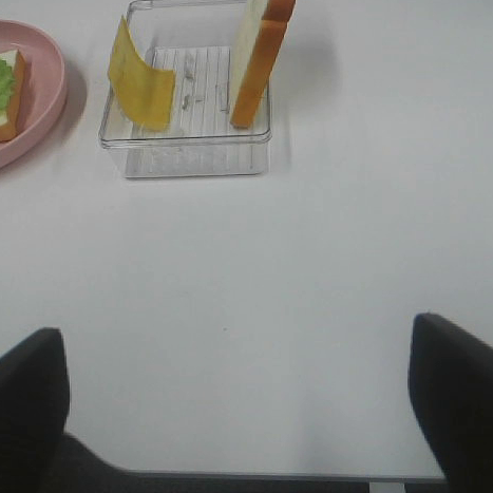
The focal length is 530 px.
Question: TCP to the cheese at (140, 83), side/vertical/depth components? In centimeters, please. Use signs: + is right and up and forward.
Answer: -7.4, +1.7, +39.9

